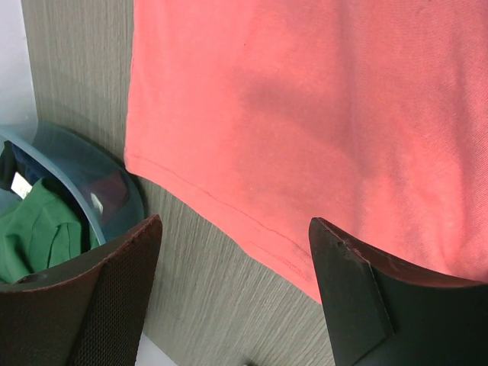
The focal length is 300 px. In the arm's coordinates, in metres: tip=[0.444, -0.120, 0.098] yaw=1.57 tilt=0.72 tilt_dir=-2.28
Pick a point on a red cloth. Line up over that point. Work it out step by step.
Red cloth: at (280, 113)
Going straight down, the gripper lands at: (303, 170)
Offset right in the picture ≈ -0.019 m
Offset up in the picture ≈ 0.038 m
Picture right, in the arm's axes = (cos(yaw), sin(yaw)) = (cos(1.57), sin(1.57)) = (0.001, 1.000)
Picture up, in the arm's axes = (-sin(yaw), cos(yaw)) = (-1.000, 0.001)
Move = offset right × picture right + offset up × picture up = -0.019 × (0.001, 1.000) + 0.038 × (-1.000, 0.001) = (-0.038, -0.019) m
Target = tip + move = (0.444, -0.120) + (-0.038, -0.019) = (0.406, -0.139) m
Distance to move = √((-0.038)² + (-0.019)²) = 0.042 m
Lined up to begin with (within 0.02 m)? 0.042 ≥ 0.02, so no
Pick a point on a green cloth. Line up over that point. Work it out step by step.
Green cloth: at (44, 232)
Going straight down, the gripper lands at: (303, 170)
Offset right in the picture ≈ -0.233 m
Offset up in the picture ≈ -0.091 m
Picture right, in the arm's axes = (cos(yaw), sin(yaw)) = (cos(1.57), sin(1.57)) = (0.001, 1.000)
Picture up, in the arm's axes = (-sin(yaw), cos(yaw)) = (-1.000, 0.001)
Move = offset right × picture right + offset up × picture up = -0.233 × (0.001, 1.000) + (-0.091) × (-1.000, 0.001) = (0.091, -0.233) m
Target = tip + move = (0.444, -0.120) + (0.091, -0.233) = (0.535, -0.353) m
Distance to move = √(0.091² + (-0.233)²) = 0.250 m
Lined up to begin with (within 0.02 m)? 0.250 ≥ 0.02, so no
